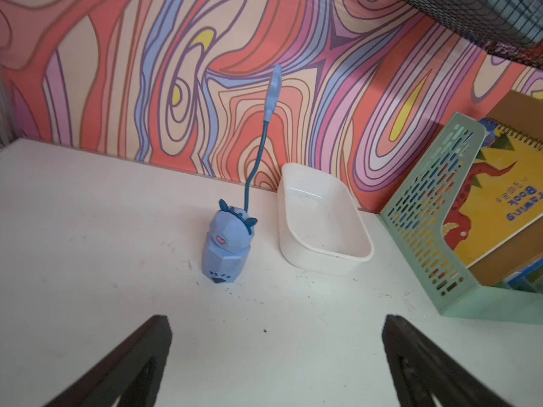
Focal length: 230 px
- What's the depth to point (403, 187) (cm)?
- The range from the camera to point (403, 187) is 55.4 cm.
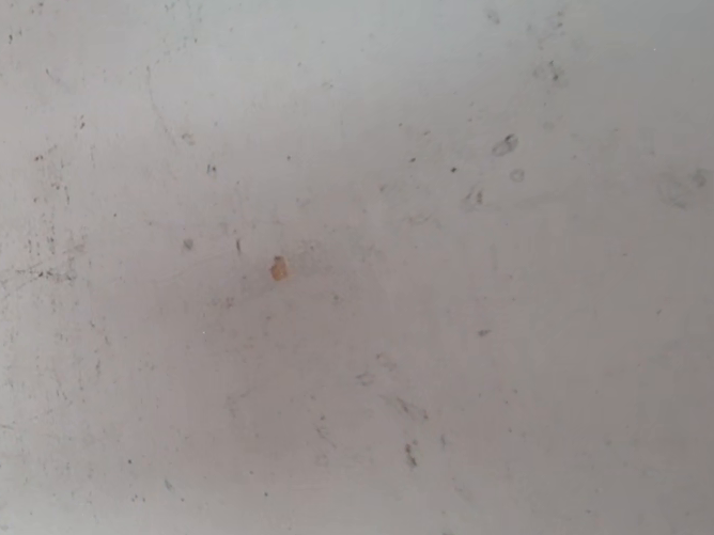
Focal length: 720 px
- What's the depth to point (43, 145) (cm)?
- The range from the camera to point (43, 145) is 22.2 cm.
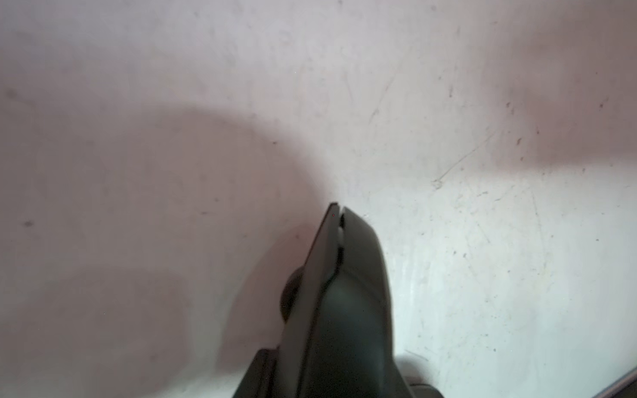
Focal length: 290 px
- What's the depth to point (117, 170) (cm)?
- The range from the camera to point (117, 170) is 7.8 cm.
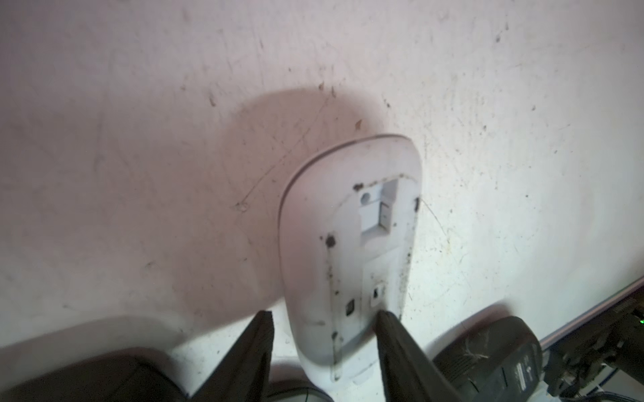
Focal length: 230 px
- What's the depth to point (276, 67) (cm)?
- The range from the camera to point (276, 67) is 7.6 cm.
